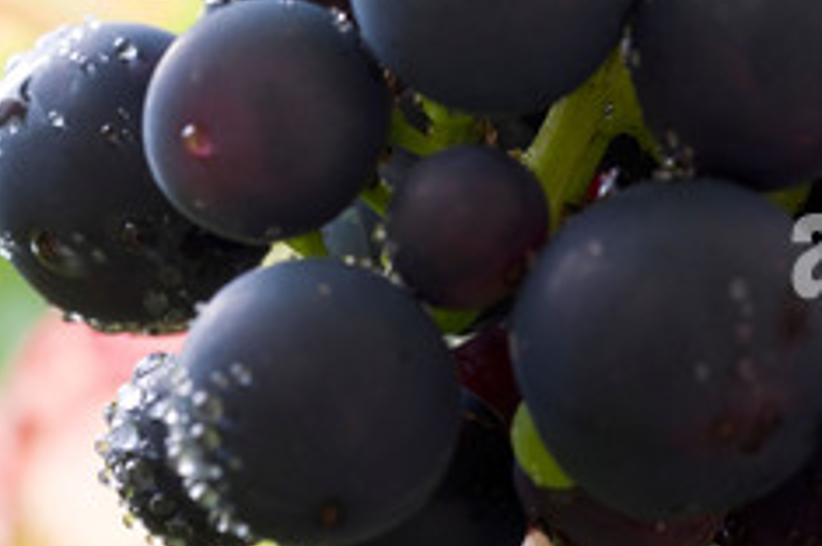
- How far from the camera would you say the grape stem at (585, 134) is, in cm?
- 15.9 centimeters
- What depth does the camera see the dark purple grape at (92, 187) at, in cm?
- 16.2 centimeters
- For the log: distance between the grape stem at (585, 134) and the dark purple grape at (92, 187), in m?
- 0.026 meters
